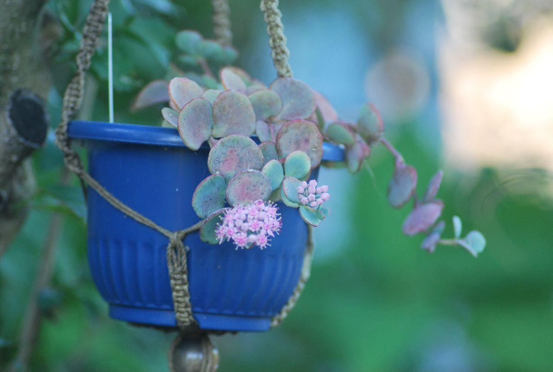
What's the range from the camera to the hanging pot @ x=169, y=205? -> 44.0 cm
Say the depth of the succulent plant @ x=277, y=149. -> 42.2 cm
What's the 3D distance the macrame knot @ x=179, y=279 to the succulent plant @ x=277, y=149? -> 8.3 cm
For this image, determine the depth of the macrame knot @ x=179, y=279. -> 43.7 cm
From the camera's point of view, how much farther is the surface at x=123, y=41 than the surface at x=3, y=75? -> 10.1 cm
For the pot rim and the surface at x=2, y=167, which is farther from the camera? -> The surface at x=2, y=167
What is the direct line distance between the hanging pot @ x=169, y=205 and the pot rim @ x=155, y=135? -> 3.8 cm
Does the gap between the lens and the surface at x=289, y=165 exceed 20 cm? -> Yes
